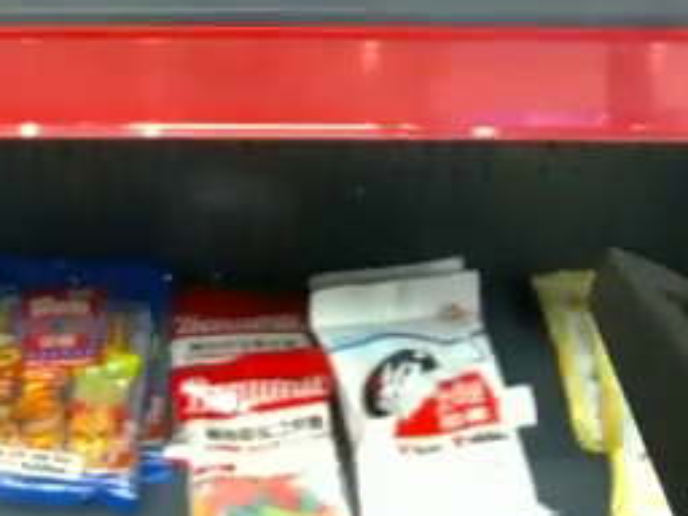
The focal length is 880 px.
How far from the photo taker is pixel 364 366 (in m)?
0.692

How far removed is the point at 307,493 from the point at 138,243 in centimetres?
28.0

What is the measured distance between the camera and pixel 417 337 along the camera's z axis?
2.358 feet

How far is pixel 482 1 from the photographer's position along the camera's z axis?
1.134 feet

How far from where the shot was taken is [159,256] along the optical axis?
790mm

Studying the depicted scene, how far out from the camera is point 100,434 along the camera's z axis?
0.632 metres

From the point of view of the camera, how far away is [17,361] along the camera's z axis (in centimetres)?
66.7

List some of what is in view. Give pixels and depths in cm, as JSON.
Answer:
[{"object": "snack bags", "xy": [49, 380], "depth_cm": 65.9}]

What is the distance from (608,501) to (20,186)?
529 mm

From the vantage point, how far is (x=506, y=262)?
0.847 metres

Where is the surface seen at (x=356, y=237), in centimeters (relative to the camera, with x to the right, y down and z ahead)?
(0.7, -1.6, 80.4)

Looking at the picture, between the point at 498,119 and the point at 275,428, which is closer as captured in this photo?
the point at 498,119

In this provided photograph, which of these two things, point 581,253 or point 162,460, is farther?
point 581,253

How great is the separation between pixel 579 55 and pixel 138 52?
0.521 feet

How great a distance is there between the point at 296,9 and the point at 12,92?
109mm

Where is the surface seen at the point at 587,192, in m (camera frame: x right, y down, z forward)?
(0.201, -0.054, 0.802)

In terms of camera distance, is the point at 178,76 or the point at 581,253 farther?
the point at 581,253

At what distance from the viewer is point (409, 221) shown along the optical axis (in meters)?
0.800
